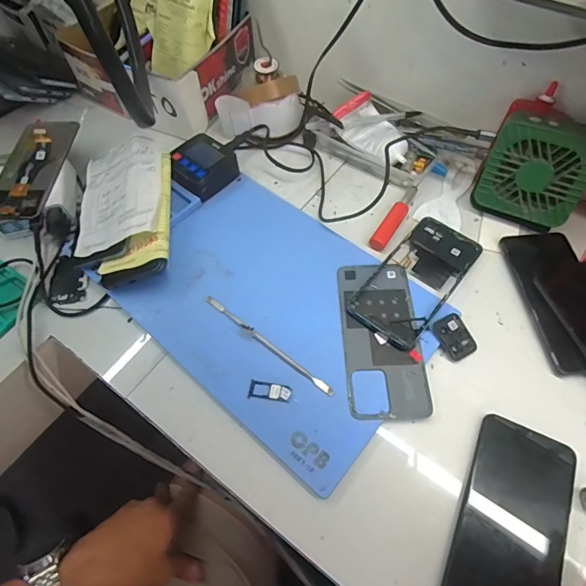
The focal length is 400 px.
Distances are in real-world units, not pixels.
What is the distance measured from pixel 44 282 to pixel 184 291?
15.7 cm

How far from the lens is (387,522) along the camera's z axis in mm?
325

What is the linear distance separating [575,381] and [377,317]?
0.187 meters

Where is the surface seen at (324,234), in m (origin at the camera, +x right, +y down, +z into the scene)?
(0.036, -0.069, 0.466)

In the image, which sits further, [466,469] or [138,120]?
[138,120]

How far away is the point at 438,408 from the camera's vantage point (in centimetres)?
36.3

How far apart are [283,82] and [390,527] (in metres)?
0.503

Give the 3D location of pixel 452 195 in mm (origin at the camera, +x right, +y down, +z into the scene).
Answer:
(197, -120, 493)

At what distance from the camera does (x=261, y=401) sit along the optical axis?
1.205ft

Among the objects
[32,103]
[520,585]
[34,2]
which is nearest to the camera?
[520,585]

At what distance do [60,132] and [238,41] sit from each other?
263mm

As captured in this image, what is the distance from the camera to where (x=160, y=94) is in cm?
50.4

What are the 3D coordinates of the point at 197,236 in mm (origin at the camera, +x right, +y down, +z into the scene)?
(-109, -65, 457)

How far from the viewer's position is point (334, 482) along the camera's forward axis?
33.6cm

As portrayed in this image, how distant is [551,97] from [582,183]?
9.8 cm

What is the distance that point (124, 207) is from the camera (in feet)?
1.413

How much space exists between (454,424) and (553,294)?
0.703 feet

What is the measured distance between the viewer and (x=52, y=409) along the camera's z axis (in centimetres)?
47.5

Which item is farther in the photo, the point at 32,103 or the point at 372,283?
the point at 32,103

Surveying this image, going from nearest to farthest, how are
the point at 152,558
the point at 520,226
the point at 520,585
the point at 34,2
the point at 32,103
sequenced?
the point at 520,585 → the point at 152,558 → the point at 520,226 → the point at 34,2 → the point at 32,103

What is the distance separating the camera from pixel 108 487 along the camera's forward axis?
0.641 meters

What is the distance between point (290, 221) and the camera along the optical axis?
1.561ft

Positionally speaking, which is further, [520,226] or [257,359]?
[520,226]
